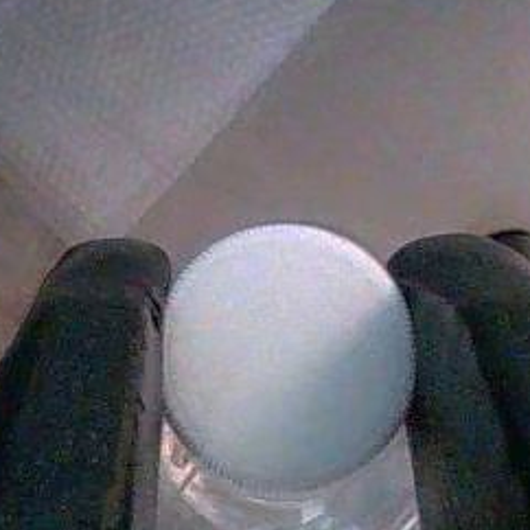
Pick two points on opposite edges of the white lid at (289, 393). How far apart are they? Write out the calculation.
Physical span ≈ 2.5 cm
Opposite edges: (289, 226), (289, 489)
Span in pixels = 489 - 226 = 263 px
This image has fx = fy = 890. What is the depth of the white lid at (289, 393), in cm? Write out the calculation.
Distance = focal length * physical span / span in pixels = 890 * 2.5 / 263 = 8.5 cm
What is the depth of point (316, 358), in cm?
8.7
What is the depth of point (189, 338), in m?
0.09
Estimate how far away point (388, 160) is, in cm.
62.1
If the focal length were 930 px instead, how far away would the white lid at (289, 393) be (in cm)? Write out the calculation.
Distance = focal length * physical span / span in pixels = 930 * 2.5 / 263 = 8.8 cm
